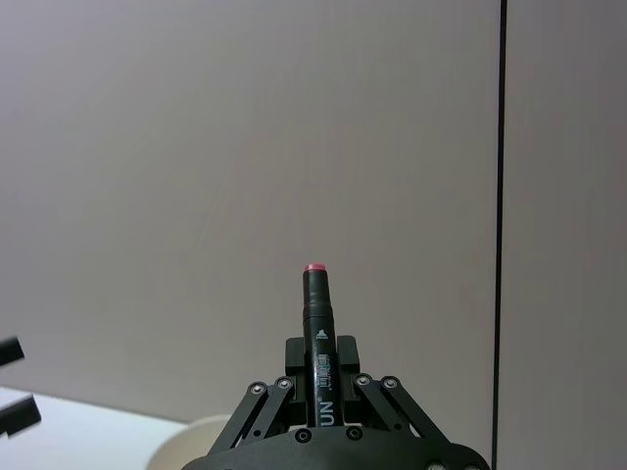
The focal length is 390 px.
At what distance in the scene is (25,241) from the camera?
1.663 ft

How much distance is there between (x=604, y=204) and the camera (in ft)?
0.904

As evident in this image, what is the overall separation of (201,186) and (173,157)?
0.139 feet

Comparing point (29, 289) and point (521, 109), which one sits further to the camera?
point (29, 289)

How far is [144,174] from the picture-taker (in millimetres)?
417

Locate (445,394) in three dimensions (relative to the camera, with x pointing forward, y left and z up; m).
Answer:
(0.362, -0.127, -0.150)

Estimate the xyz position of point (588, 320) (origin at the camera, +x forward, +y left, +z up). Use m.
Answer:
(0.301, -0.219, -0.067)

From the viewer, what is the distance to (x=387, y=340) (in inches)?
14.50

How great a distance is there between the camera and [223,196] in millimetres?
389

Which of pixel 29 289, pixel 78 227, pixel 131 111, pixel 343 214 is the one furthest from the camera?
pixel 29 289

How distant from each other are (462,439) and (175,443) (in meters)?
0.264

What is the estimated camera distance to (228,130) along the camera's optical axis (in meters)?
0.367

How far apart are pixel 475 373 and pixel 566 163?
19.4 cm

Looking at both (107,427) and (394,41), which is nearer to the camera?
(394,41)

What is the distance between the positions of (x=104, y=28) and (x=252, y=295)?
0.311m

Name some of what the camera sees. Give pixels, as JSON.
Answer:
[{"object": "pen", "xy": [315, 323]}]

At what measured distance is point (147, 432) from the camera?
0.470m

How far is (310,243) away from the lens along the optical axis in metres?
0.369
